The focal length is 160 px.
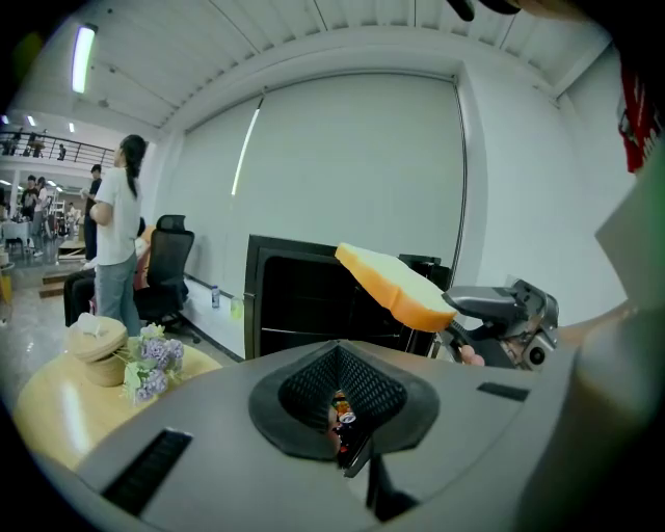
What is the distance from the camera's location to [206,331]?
3.774ft

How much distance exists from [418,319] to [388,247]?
85.0cm

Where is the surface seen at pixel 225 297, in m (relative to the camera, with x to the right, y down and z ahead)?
(-1.059, 0.334, 1.354)

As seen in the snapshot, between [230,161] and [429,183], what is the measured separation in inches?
67.81

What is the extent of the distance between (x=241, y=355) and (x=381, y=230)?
138.9 centimetres

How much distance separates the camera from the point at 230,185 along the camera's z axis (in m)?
1.222

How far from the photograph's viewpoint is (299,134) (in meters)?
0.993

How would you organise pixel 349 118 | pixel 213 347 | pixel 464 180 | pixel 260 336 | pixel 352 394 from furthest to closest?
pixel 213 347 > pixel 349 118 > pixel 464 180 > pixel 260 336 > pixel 352 394

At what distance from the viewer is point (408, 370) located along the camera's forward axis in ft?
0.214

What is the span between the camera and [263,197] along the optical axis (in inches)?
44.10

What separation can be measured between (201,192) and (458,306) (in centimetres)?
219.5

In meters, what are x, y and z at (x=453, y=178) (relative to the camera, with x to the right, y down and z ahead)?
(0.731, -0.524, 0.750)

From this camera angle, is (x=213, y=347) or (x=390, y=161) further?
(x=213, y=347)

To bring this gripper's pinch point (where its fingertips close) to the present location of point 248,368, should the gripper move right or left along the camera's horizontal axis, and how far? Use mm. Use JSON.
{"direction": "left", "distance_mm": 54}

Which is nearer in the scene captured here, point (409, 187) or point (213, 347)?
point (409, 187)

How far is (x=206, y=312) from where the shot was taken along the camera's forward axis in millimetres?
1132

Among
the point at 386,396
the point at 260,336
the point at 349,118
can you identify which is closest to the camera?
the point at 386,396

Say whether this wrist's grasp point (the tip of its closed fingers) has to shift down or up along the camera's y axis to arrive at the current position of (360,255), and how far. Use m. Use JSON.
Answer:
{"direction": "up", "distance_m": 0.063}

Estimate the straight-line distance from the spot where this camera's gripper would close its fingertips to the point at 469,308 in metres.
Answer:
0.124

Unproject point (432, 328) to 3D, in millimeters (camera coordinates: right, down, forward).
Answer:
(82, 54, 113)

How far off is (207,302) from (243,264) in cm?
54.8

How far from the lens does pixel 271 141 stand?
3.497ft

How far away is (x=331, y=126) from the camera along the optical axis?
0.920 m

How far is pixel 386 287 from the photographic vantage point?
126 mm

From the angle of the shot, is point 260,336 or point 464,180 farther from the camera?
point 464,180

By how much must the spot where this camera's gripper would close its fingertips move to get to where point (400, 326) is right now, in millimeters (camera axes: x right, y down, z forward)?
(154, 99, 239)

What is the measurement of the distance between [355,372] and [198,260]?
202.3 cm
